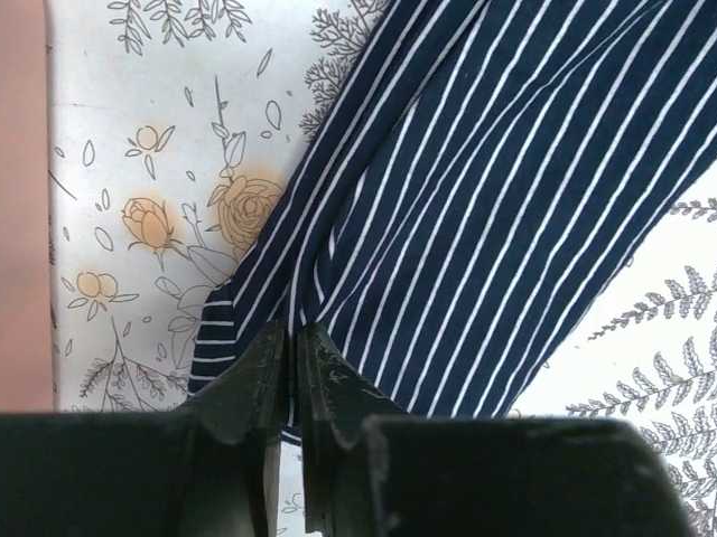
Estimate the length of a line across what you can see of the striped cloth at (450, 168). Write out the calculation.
True span: about 10.0 cm
Edges: (348, 81), (597, 293)
Apparent span = sqrt((597 - 348)^2 + (293 - 81)^2) = 327 px
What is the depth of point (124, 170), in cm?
16.5
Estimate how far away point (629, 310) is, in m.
0.15
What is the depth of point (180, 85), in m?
0.15
